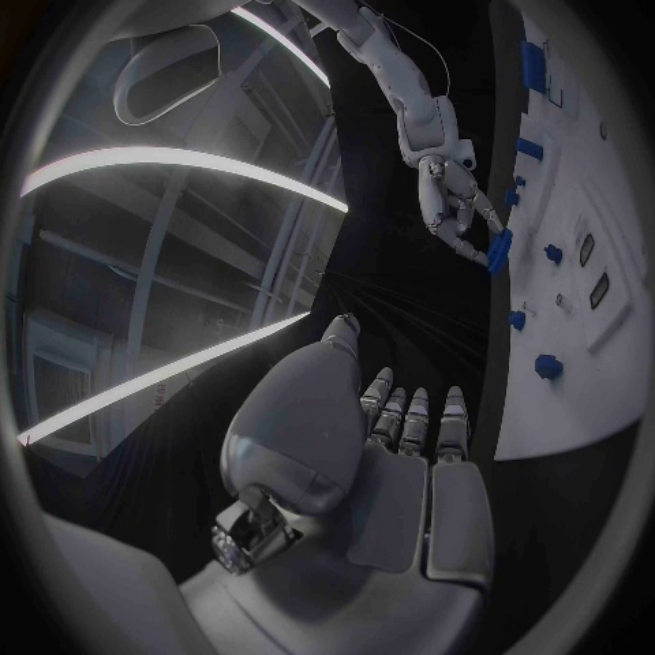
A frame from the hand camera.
distance camera the point at column 288, row 123
Answer in centimetres. Digits only. Answer: 205
distance camera the point at column 232, row 225
Answer in centimetres. Digits only. Answer: 194
distance camera the point at column 186, row 223
Answer in centimetres. Digits only. Answer: 148
distance camera the point at column 253, row 298
Answer in centimetres. Digits only. Answer: 241
distance camera the point at column 397, row 306
Answer in centimetres. Digits only. Answer: 111
